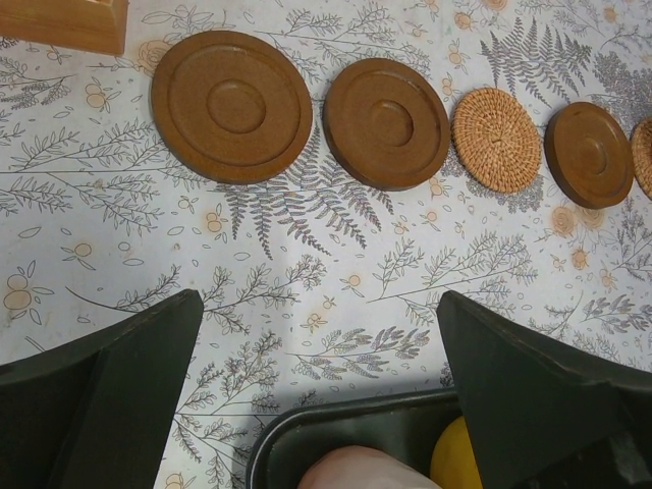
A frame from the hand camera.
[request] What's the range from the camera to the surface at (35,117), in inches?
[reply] That's 9.4 in.
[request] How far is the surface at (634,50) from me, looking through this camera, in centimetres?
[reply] Estimated at 45.6 cm.
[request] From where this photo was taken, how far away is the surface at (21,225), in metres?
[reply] Maybe 0.226 m.
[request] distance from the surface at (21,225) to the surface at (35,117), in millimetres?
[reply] roughly 67 mm
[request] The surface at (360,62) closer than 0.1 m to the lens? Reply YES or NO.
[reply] NO
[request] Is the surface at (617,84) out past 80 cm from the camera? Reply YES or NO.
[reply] NO
